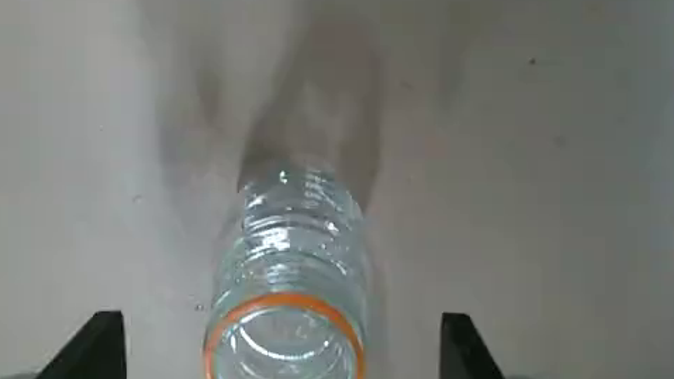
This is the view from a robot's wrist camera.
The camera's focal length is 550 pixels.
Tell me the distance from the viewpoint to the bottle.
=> The depth is 15.3 cm.
